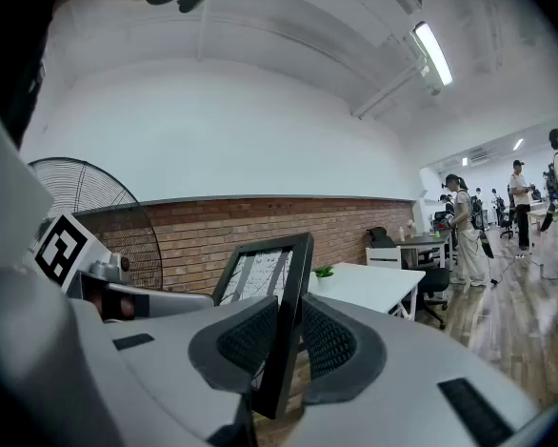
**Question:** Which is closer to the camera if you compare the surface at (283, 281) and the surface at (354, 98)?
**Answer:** surface at (283, 281)

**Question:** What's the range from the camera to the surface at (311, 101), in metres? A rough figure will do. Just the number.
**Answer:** 1.4

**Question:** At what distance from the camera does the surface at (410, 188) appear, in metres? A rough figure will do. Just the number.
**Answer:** 2.2

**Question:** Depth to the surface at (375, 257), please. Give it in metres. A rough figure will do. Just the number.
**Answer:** 1.2

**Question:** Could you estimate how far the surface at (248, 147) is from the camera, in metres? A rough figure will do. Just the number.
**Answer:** 1.0

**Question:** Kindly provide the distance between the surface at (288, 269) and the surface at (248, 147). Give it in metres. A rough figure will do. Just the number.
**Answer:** 1.1

